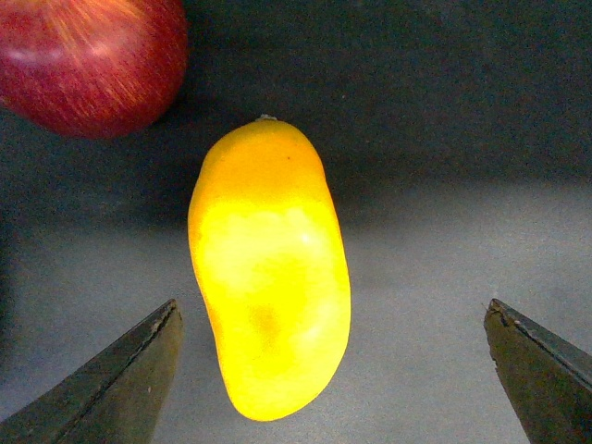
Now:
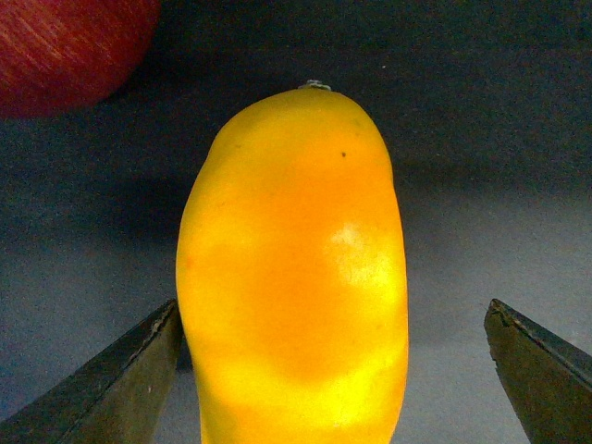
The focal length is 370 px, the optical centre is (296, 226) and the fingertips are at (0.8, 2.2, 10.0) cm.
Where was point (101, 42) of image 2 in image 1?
[156, 90]
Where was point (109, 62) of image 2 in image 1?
[159, 101]
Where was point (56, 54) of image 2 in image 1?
[133, 99]
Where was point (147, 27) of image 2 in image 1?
[180, 78]
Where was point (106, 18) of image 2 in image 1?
[160, 76]
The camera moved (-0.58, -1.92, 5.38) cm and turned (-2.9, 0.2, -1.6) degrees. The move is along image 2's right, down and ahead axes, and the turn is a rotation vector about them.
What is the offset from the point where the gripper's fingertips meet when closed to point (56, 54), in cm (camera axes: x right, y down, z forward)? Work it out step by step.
Same point in image 1: (133, 99)
Lens distortion: small
With the camera's turn undone = (133, 99) rotated by (2.9, -0.2, 1.6) degrees = (132, 73)
Parallax in x = 132 − 56 = 76 px
Pixels from centre = 132 − 296 = -164 px
Depth = (focal length × move right − pixels from centre × move ahead) / parallax = (370 × (-0.58) − (-164) × 5.38) / 76 = (-214.6 − (-882.32)) / 76 = 667.72 / 76 = 8.8 cm
Right of the camera ≈ -5.8 cm
Down from the camera ≈ -4.2 cm
From the fingertips = (right, down, depth) − fingertips = (-5.8, -4.2, 8.8) − (0.8, 2.2, 10.0) = (-6.6, -6.4, -1.2) cm
Between the fingers? no
